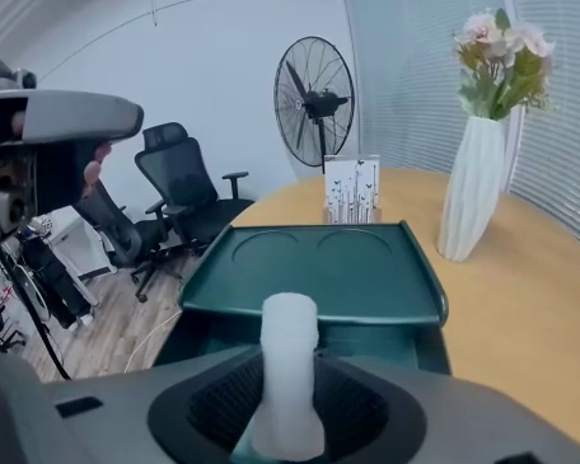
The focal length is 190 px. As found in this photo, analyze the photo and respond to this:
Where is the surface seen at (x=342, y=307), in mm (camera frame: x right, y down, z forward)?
(44, 62, 149)

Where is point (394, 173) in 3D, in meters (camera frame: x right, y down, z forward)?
(0.399, -0.230, 0.677)

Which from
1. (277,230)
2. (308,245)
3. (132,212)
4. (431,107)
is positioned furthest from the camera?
(132,212)

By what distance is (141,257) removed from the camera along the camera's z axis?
118.6 centimetres

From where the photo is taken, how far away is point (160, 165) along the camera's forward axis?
4.047 ft

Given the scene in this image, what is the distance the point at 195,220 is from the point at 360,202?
128.5 centimetres

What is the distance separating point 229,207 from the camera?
1432 millimetres

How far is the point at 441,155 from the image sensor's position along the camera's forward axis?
77.2cm

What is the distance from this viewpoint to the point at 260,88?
4.343 feet

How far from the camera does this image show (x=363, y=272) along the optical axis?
7.00 inches

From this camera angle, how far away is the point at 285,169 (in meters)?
1.680

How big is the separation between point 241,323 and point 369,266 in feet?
0.529

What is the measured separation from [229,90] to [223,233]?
1.559 m

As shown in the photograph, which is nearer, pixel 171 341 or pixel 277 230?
pixel 171 341

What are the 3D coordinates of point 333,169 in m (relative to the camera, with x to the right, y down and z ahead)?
(0.075, -0.108, 0.323)

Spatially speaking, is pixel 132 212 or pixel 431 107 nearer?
pixel 431 107

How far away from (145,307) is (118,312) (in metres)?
0.296

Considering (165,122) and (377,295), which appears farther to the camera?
(165,122)

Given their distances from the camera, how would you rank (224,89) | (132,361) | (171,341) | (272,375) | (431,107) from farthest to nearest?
(224,89)
(132,361)
(431,107)
(171,341)
(272,375)

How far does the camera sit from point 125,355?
0.862m

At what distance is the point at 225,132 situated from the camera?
144.6 cm

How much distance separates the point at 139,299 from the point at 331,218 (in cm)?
168.3

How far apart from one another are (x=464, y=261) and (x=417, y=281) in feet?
0.651
